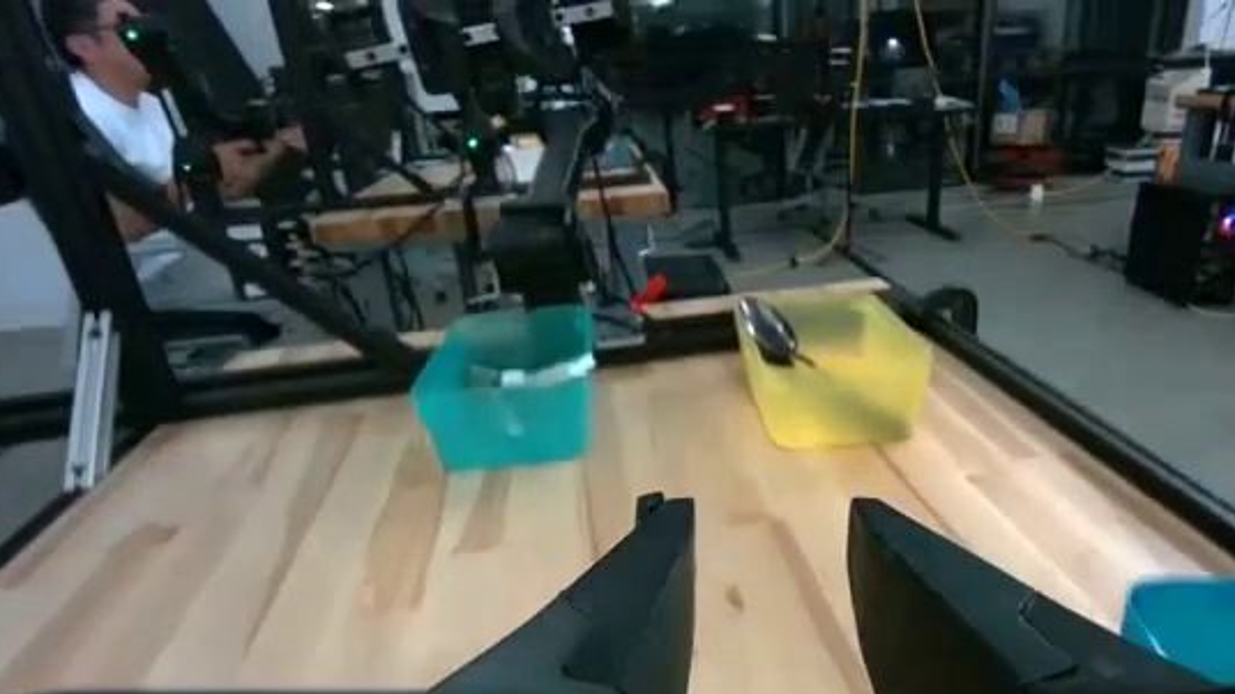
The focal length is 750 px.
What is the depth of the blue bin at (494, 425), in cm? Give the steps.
Actual size ≈ 12.3 cm
Edges: (413, 397), (590, 381)
Size in the image = √((590 − 413)² + (397 − 381)²) = 178 px
Distance from the camera = focal length × actual size / size in the image = 750 × 12.3 / 178 = 51.8 cm
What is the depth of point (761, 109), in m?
3.984
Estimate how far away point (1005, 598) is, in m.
0.075
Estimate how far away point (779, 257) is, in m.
4.158
